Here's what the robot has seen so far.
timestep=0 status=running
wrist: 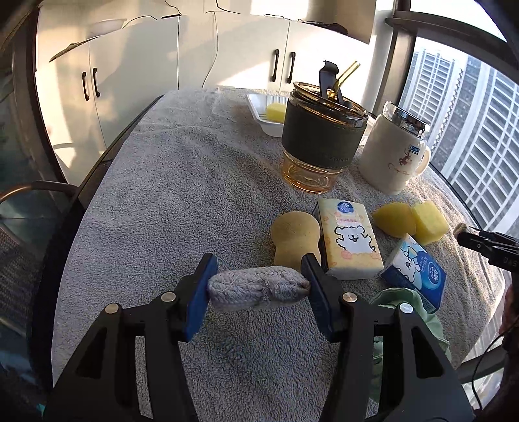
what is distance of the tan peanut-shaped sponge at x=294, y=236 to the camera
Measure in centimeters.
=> 14.1 cm.
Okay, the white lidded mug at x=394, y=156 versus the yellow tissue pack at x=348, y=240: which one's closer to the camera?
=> The yellow tissue pack.
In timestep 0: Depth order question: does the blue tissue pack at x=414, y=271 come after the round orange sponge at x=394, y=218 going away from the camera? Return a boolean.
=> False
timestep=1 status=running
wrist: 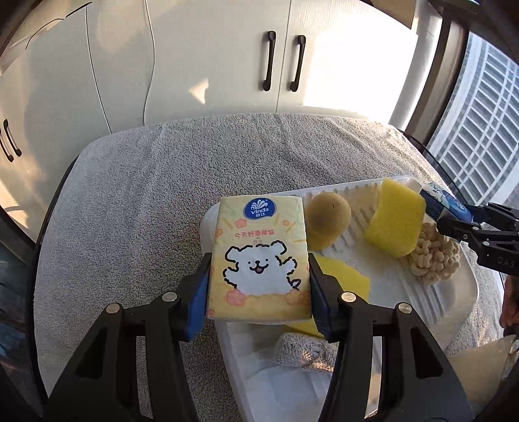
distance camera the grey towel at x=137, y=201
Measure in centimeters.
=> 18.9 cm.
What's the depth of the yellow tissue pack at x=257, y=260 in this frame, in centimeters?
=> 10.0 cm.
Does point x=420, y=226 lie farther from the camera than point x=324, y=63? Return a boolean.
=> False
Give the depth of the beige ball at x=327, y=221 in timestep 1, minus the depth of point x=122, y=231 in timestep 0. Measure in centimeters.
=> -2.7 cm.
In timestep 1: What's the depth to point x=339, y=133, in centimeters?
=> 30.8 cm.
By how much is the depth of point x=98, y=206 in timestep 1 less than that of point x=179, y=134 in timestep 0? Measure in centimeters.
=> 11.4 cm.
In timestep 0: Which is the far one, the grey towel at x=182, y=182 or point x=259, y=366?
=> The grey towel at x=182, y=182.
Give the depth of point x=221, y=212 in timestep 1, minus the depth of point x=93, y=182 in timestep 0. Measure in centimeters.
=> -9.1 cm.
